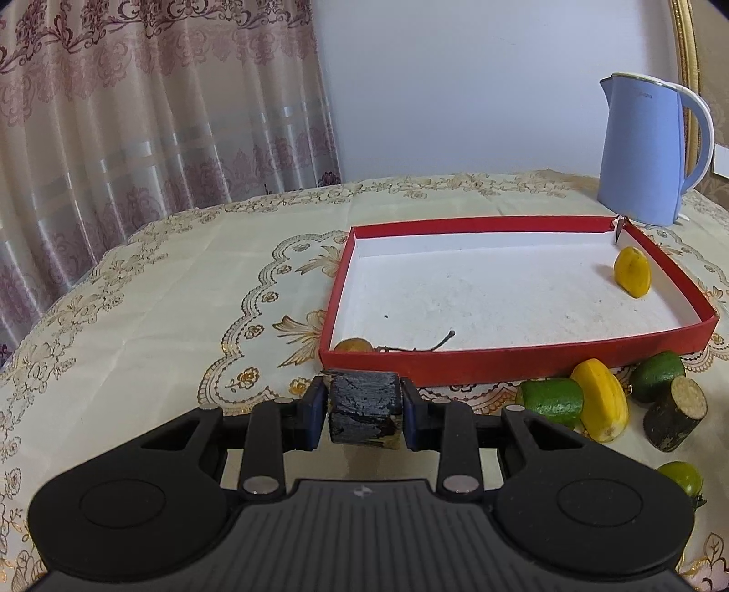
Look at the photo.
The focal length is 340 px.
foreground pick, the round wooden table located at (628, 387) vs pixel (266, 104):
Can't see any round wooden table.
embroidered tablecloth position in the image:
(181, 292)
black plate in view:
No.
